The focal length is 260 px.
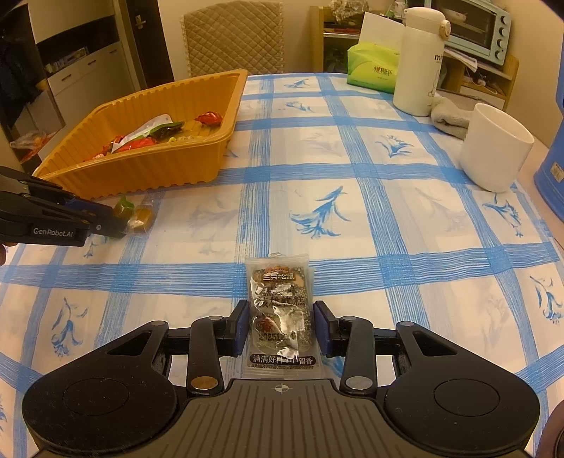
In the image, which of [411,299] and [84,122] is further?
[84,122]

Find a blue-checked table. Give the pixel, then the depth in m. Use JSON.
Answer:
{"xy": [353, 218], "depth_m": 0.221}

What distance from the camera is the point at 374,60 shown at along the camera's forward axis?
37.7 centimetres

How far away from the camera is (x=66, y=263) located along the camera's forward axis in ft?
0.687

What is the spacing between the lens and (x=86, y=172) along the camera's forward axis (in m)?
0.215

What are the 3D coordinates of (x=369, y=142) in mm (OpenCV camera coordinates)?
(108, -126, 297)

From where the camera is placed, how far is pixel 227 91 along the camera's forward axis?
0.332 m

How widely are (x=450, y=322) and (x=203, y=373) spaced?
0.572ft

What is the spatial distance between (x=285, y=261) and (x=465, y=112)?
42.0cm

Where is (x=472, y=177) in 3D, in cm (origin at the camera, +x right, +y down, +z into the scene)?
(22.5, -7.9, 24.4)

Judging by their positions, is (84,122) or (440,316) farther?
(84,122)

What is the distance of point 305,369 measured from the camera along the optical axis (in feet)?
0.405

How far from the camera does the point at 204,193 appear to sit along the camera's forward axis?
252 millimetres

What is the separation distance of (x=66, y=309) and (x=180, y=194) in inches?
6.52

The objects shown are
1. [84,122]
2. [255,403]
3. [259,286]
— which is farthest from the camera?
[84,122]

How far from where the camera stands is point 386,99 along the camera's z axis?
394 mm

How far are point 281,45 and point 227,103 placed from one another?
2.694 ft

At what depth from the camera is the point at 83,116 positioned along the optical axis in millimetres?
1696
